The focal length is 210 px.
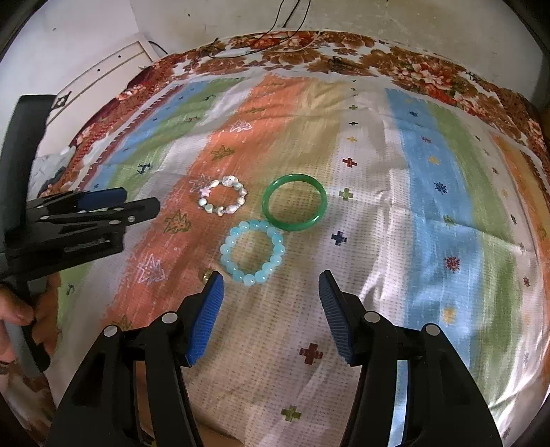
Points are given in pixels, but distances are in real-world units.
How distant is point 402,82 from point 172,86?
0.739 meters

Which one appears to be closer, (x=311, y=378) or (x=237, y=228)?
(x=311, y=378)

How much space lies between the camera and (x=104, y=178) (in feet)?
1.105

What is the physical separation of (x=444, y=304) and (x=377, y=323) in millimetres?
165

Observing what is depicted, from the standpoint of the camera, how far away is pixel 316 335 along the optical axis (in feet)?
0.542

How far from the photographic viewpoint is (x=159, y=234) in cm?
24.1

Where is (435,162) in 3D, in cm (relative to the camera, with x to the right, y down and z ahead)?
(25.5, -9.8, 25.8)

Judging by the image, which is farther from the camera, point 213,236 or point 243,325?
point 213,236

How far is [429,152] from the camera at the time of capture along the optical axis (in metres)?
0.270

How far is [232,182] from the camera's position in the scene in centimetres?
27.3

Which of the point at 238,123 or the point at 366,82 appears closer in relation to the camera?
the point at 238,123

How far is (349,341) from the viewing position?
0.069 meters

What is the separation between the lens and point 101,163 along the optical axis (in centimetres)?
37.8

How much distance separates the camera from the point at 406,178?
0.241 metres

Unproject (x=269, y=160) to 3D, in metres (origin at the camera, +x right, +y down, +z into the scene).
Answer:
(-0.007, -0.087, 0.289)

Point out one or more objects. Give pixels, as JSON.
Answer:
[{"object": "green bangle", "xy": [295, 202]}, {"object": "shell-and-stone bead bracelet", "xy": [223, 201]}, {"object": "pale blue bead bracelet", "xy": [253, 253]}]

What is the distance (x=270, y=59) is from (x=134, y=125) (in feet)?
1.585

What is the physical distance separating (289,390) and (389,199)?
22.6 cm
